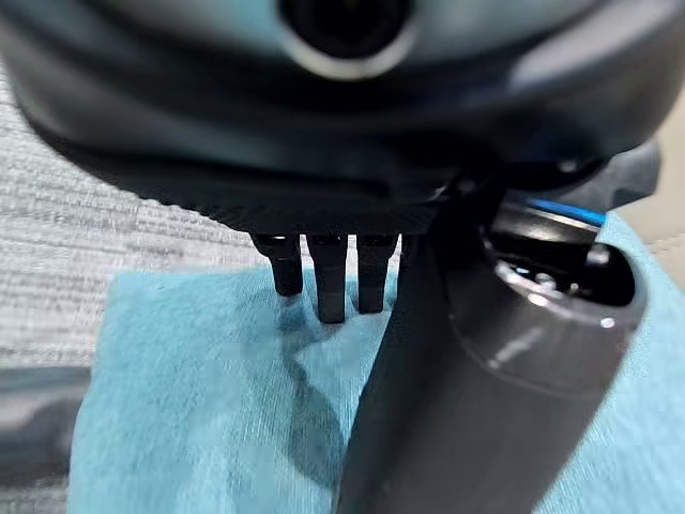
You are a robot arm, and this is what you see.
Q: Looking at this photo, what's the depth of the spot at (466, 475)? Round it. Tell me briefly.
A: Close to 3 inches.
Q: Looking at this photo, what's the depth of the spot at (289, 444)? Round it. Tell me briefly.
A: Close to 5 inches.
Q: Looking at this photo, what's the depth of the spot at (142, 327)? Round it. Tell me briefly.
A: Close to 6 inches.
